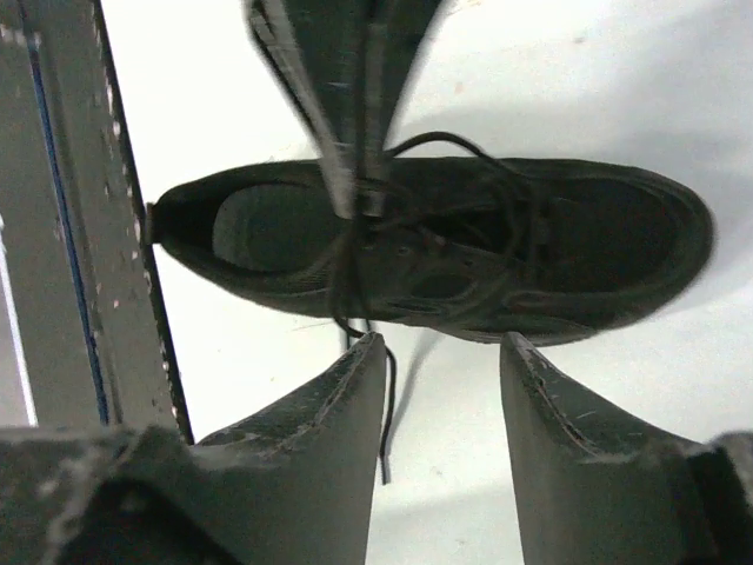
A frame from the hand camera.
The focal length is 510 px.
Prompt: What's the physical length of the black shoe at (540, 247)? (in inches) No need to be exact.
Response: Taking its longest dimension, the black shoe at (540, 247) measures about 10 inches.

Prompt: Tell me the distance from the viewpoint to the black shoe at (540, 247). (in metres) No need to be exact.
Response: The black shoe at (540, 247) is at a depth of 0.23 metres.

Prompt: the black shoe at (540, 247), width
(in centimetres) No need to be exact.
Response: The black shoe at (540, 247) has a width of 9 centimetres.

